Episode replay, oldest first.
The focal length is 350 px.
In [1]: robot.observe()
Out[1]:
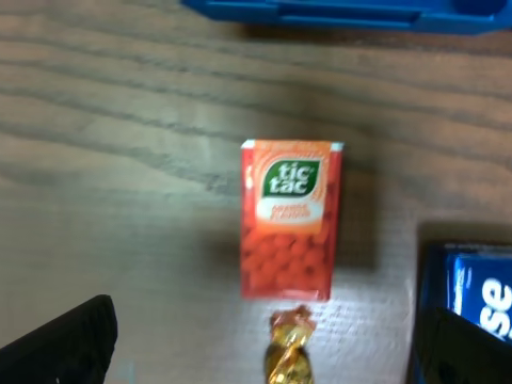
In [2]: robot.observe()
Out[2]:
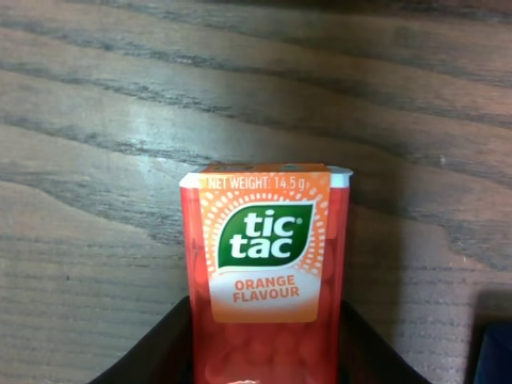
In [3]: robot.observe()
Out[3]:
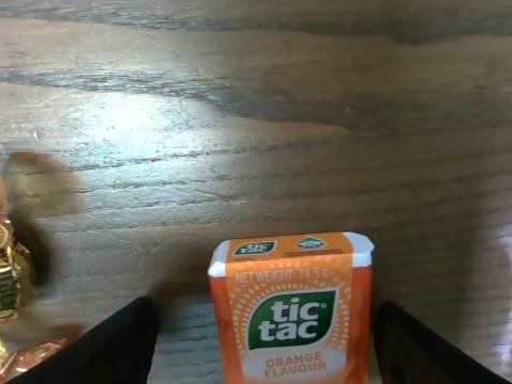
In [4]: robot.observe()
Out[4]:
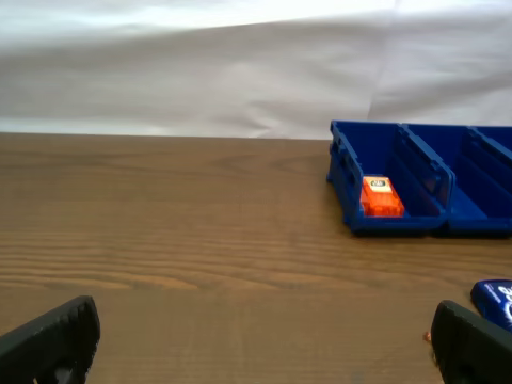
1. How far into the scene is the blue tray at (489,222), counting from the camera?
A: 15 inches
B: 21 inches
A
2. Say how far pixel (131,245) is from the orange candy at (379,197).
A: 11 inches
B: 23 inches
A
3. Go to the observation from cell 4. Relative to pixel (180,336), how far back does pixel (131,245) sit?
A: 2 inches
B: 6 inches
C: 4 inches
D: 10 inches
C
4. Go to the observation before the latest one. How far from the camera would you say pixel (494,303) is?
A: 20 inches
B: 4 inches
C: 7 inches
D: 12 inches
B
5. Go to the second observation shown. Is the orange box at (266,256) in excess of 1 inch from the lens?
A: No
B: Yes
B
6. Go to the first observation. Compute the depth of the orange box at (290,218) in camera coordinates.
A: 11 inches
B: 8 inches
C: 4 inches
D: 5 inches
D
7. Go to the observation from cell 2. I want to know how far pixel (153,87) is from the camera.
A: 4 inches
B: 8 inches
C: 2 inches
A
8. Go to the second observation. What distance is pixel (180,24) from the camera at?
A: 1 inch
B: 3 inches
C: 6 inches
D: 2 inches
B
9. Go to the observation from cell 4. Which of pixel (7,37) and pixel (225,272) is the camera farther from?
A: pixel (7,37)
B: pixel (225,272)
A
